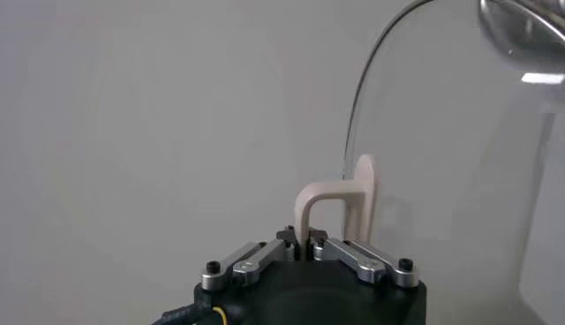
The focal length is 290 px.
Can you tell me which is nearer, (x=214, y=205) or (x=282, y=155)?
(x=282, y=155)

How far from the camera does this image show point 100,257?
76.6cm

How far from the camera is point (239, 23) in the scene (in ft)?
1.698

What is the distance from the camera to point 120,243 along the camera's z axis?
73.8cm

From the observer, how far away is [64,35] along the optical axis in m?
0.595

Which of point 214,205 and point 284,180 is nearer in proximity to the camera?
point 284,180

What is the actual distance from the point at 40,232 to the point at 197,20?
0.711m

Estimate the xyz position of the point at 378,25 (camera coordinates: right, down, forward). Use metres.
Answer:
(0.159, -0.236, 0.482)

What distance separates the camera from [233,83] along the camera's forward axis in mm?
554

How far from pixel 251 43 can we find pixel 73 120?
1.487 ft

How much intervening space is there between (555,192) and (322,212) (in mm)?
395

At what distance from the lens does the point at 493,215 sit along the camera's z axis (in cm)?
54.7

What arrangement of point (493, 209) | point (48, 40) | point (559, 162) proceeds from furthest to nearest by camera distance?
point (48, 40), point (493, 209), point (559, 162)

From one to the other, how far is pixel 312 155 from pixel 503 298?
501 millimetres

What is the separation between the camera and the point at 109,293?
31.37 inches

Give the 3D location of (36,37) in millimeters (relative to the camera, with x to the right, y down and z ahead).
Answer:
(-518, -272, 608)

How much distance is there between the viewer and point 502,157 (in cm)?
51.4

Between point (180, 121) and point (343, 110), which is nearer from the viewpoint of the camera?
point (343, 110)

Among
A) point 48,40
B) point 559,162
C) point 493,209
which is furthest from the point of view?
point 48,40

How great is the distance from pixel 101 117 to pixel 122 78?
0.379ft

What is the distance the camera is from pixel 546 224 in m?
0.495

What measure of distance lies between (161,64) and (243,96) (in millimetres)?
173

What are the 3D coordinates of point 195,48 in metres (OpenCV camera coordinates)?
(-0.164, -0.223, 0.545)
